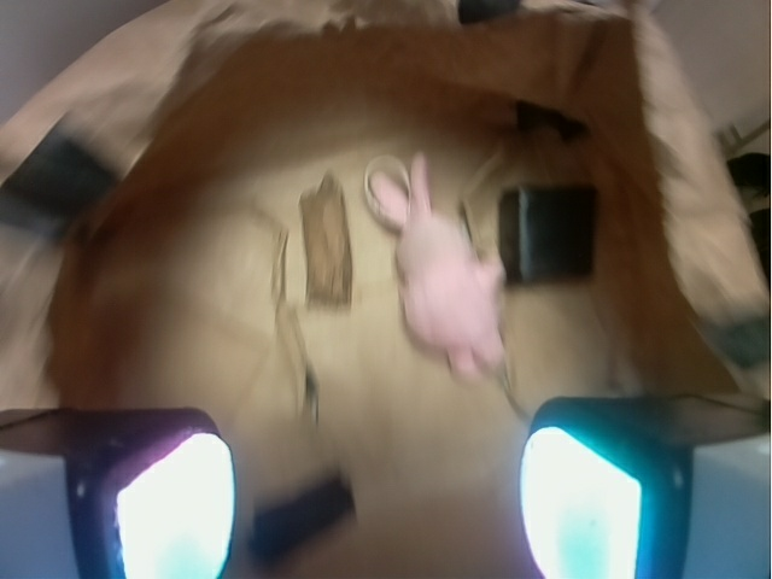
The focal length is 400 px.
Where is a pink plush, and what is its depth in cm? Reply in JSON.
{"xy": [449, 284], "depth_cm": 17.4}
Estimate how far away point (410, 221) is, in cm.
18.8
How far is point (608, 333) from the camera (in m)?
0.199
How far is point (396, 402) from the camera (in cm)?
19.2
